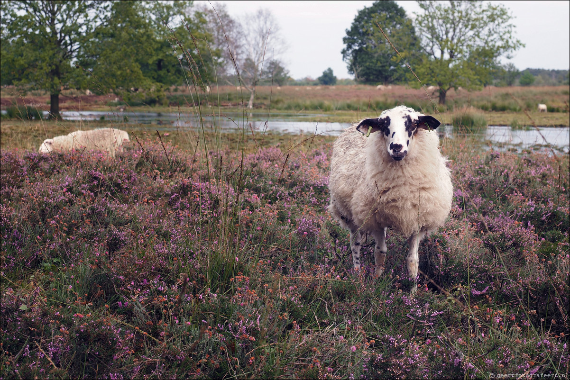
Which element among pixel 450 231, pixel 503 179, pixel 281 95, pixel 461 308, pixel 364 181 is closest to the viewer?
pixel 461 308

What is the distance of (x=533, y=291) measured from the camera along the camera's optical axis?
3.35 metres

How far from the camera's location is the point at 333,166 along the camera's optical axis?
14.4 ft

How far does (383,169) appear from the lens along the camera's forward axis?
11.1 feet

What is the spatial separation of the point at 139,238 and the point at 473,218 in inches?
158

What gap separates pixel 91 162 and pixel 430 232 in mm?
4624

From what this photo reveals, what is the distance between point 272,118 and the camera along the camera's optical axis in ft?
71.3

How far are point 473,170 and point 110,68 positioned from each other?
19391mm

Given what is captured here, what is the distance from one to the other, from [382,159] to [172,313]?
221cm

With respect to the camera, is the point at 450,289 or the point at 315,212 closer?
the point at 450,289

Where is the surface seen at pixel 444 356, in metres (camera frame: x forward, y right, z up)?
(2.38, 1.04, -1.09)

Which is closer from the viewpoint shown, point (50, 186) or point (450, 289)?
point (450, 289)

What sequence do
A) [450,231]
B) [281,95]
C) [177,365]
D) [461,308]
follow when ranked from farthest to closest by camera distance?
[281,95], [450,231], [461,308], [177,365]

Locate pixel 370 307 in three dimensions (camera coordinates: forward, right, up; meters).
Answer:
(3.04, 0.71, -0.98)

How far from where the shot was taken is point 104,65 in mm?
19875

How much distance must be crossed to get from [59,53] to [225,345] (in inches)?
861

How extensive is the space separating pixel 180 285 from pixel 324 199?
308 centimetres

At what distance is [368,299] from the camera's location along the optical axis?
10.2 ft

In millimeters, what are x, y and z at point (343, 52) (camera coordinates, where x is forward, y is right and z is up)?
(64562, 10331, 24300)

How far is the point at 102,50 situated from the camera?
67.5 ft

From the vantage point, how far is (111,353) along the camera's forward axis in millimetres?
2289

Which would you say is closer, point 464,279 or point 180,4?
point 464,279

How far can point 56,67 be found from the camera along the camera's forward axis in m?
19.2
